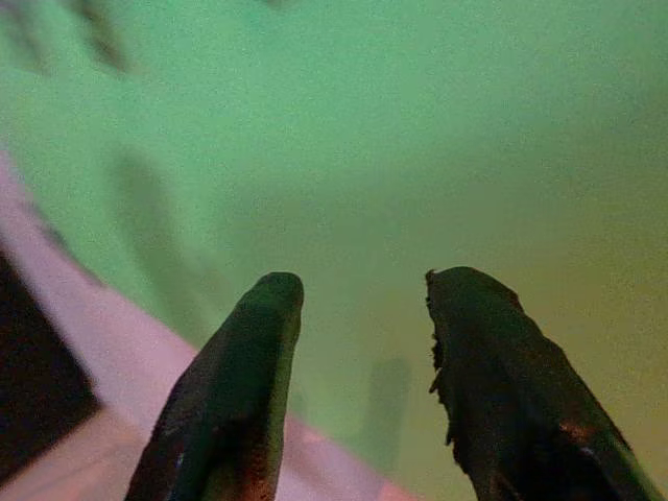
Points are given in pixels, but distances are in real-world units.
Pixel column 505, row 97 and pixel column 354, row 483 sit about 278 millimetres from each other.
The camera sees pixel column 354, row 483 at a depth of 290 millimetres.
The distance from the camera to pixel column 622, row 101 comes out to 86 millimetres.
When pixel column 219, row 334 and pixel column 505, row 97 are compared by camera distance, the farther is pixel column 505, row 97.
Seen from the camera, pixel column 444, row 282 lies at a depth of 93 millimetres.
